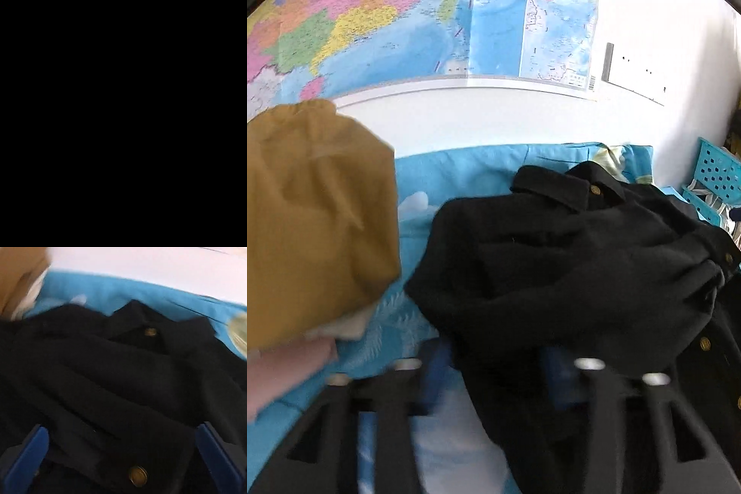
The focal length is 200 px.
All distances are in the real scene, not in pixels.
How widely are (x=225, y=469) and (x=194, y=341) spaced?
207 mm

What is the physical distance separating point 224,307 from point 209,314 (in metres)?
0.031

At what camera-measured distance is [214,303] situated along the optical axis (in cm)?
30.0

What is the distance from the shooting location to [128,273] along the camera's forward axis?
354 millimetres

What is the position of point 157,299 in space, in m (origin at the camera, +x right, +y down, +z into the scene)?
(0.062, -0.130, 0.346)

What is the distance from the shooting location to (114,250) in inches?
13.01

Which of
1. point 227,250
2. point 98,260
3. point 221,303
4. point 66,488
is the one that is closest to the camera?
point 66,488

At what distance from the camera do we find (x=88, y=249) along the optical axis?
0.354 metres

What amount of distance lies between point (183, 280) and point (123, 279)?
12.1 cm

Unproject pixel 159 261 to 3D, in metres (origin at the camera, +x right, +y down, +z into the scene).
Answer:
(0.062, -0.187, 0.307)

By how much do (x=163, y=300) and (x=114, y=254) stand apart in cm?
13.0

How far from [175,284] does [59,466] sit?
324 millimetres

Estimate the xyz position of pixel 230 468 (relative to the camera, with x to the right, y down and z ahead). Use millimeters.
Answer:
(44, 40, 66)

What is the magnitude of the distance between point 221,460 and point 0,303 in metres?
0.396

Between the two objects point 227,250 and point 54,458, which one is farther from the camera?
point 227,250

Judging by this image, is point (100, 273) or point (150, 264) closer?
point (150, 264)

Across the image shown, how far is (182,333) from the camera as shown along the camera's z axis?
0.263 m

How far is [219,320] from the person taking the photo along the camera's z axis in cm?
30.4

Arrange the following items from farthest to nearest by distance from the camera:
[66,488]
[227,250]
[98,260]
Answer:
[98,260]
[227,250]
[66,488]

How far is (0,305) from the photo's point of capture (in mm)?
311

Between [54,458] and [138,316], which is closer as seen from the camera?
[54,458]

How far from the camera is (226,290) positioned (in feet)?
0.907

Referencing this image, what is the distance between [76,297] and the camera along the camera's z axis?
0.432m
